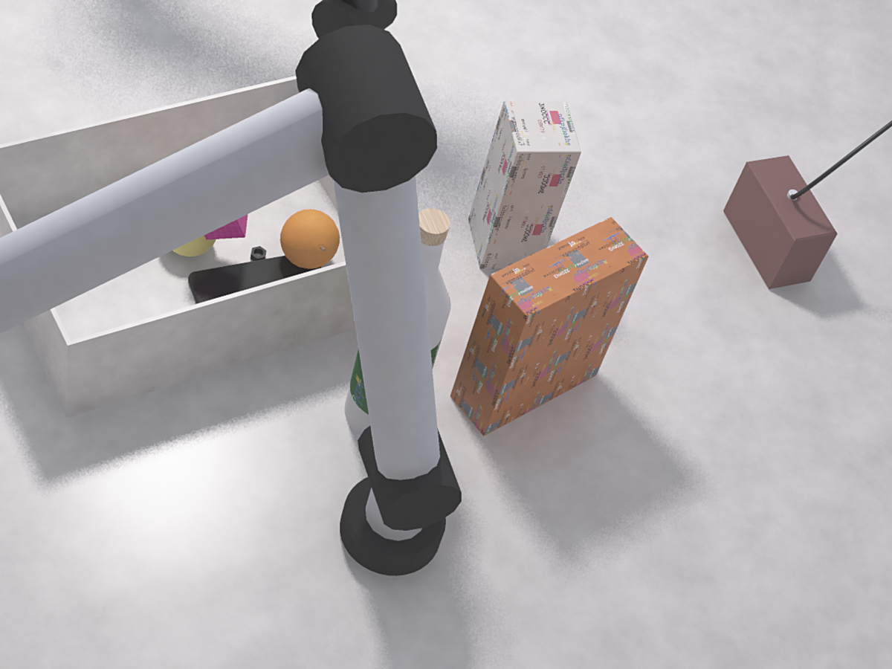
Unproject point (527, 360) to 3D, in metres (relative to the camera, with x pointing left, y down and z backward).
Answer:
(-0.081, 0.026, -1.652)

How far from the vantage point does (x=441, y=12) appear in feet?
6.948

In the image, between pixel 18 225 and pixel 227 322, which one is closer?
pixel 227 322

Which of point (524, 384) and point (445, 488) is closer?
point (445, 488)

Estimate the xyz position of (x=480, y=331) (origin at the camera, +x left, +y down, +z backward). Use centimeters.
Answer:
(-3.4, -0.3, -165.0)

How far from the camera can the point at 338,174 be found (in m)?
1.111

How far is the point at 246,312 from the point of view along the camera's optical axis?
165.8 centimetres

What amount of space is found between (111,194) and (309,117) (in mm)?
142

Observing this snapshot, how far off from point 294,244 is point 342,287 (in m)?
0.091

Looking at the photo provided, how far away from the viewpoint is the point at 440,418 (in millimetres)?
1734

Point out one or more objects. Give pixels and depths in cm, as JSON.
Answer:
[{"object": "box", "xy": [523, 181], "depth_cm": 175.9}]

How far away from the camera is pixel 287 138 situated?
110.2 cm

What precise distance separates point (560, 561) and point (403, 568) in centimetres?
16.5

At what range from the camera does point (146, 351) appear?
1626mm

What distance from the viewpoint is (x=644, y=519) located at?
1.705 m

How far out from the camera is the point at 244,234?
1742 mm

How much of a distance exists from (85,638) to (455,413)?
1.477 ft

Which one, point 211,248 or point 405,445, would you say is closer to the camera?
point 405,445
